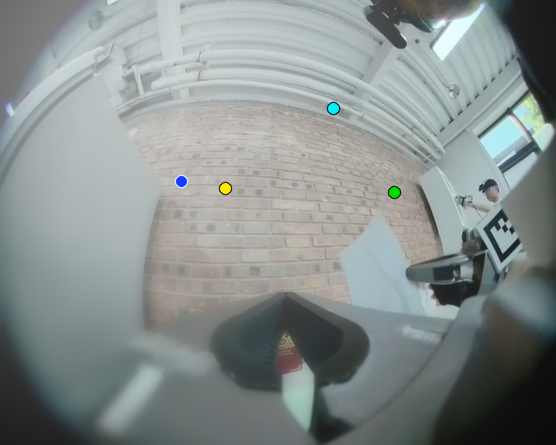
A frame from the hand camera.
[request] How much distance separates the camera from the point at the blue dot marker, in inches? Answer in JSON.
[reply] {"result_in": 21.4}
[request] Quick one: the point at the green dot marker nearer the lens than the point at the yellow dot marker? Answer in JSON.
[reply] {"result": false}
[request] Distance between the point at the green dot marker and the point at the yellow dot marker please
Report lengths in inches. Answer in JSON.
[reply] {"result_in": 47.9}
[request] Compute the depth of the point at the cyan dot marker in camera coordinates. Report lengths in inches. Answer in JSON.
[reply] {"result_in": 39.5}
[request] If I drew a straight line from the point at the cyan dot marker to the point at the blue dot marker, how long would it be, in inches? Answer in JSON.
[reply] {"result_in": 58.1}
